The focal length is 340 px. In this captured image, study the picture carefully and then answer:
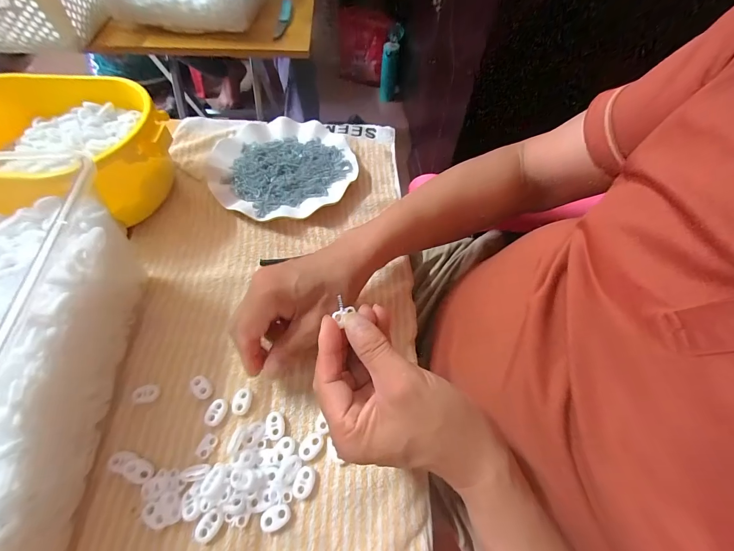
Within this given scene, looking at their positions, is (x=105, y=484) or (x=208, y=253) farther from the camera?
(x=208, y=253)

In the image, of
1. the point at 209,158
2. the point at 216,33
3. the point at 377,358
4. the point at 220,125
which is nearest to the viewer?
the point at 377,358

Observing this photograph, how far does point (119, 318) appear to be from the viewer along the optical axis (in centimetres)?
29.8

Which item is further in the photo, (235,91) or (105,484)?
(235,91)

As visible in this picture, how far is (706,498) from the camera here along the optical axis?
0.163 meters

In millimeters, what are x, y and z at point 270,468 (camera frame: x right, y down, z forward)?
(-76, 154, 270)

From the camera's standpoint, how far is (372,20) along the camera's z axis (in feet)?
4.262

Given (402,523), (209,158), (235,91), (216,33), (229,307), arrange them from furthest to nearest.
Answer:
(235,91)
(216,33)
(209,158)
(229,307)
(402,523)

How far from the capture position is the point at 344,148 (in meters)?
0.462

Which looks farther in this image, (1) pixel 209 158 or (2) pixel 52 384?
(1) pixel 209 158

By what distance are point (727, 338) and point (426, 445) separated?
0.162 metres

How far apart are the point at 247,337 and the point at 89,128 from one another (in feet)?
1.049

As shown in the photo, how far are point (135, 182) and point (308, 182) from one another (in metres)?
0.184

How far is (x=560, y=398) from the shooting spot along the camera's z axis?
0.748ft

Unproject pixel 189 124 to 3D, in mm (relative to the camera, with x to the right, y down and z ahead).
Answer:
(-262, -222, 501)

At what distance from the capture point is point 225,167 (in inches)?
17.27

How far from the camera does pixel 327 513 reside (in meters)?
0.262

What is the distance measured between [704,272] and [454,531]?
0.267m

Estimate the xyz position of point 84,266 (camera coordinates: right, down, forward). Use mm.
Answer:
(-213, -7, 256)

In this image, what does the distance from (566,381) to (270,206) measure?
34.3 centimetres

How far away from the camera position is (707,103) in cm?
21.0

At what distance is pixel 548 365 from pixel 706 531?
4.07 inches

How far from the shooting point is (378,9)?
126.7 cm
